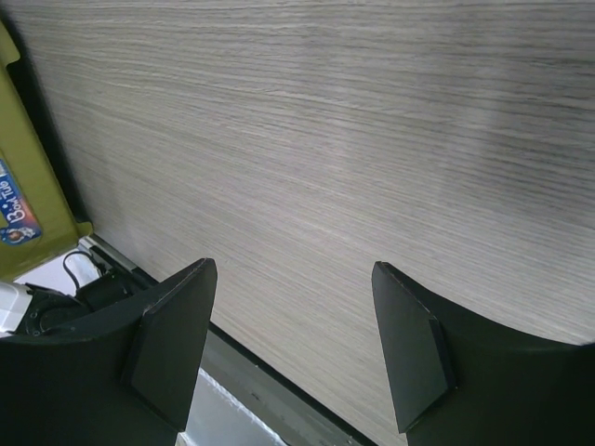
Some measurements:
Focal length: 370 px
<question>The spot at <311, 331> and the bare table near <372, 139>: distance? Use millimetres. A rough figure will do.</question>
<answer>177</answer>
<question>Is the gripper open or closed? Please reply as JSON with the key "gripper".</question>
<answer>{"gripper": "open"}</answer>
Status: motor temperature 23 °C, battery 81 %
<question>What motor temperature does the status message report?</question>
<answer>The motor temperature is reported as 23 °C.</answer>
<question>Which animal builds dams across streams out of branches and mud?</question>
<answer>The beaver</answer>
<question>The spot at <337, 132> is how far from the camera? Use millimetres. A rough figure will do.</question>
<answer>198</answer>
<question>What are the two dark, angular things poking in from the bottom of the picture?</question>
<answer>The gripper's fingers</answer>
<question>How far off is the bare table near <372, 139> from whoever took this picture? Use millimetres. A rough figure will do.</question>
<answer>187</answer>
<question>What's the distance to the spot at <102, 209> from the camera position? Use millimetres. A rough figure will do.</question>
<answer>506</answer>
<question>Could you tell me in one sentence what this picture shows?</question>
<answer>A mostly empty grey wood-grain surface is seen from above, with two dark gripper fingers at the bottom and a yellowish-green object with a colourful label at the left edge.</answer>
